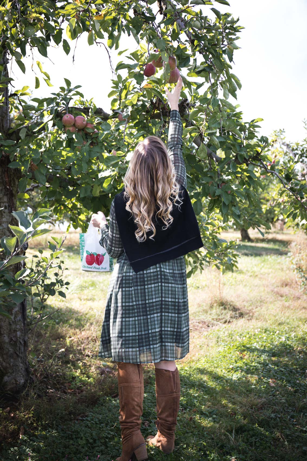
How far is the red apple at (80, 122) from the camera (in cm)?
239.6
